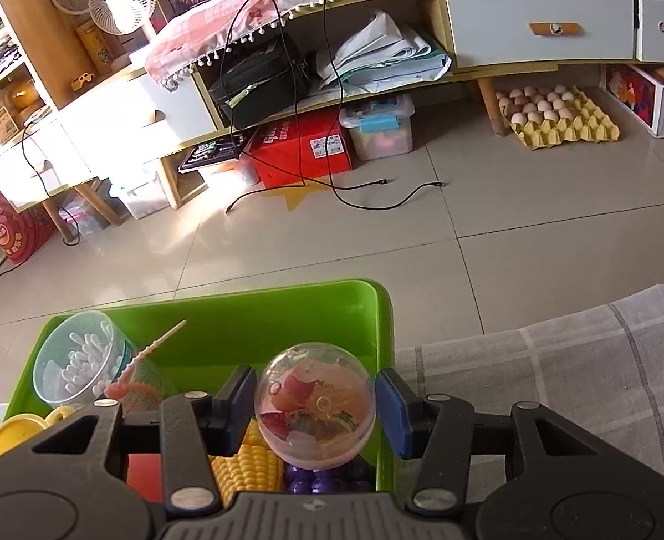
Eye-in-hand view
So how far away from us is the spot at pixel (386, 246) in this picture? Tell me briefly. The spot at pixel (386, 246) sits 0.792 metres from the camera.
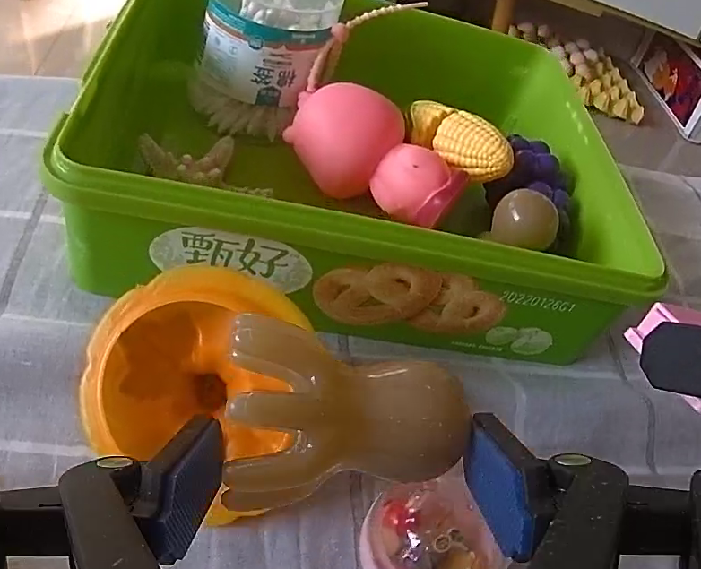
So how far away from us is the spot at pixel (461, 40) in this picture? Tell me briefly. The spot at pixel (461, 40) sits 0.386 metres from the camera.
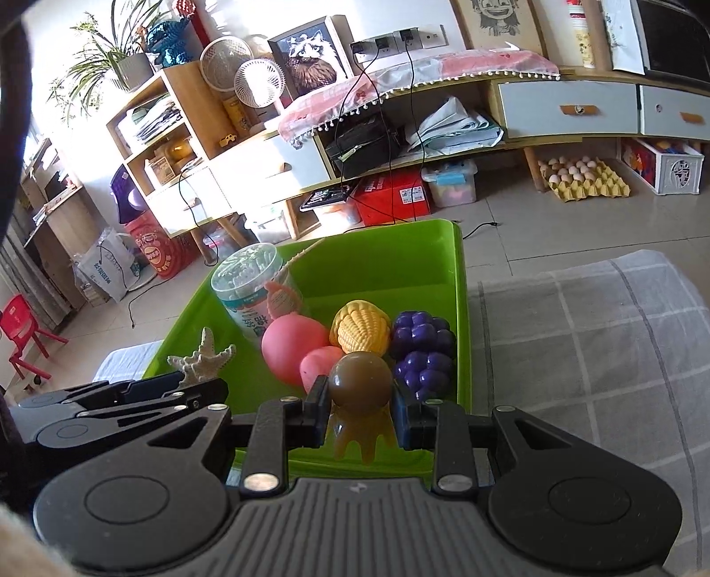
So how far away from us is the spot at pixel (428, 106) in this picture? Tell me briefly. The spot at pixel (428, 106) sits 0.866 metres from the camera.
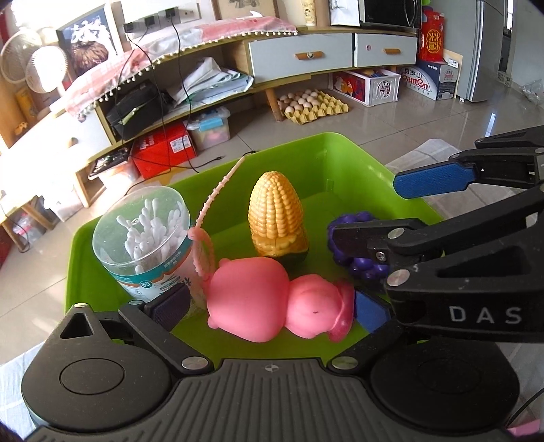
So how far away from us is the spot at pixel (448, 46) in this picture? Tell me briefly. The spot at pixel (448, 46) sits 0.988 metres from the camera.
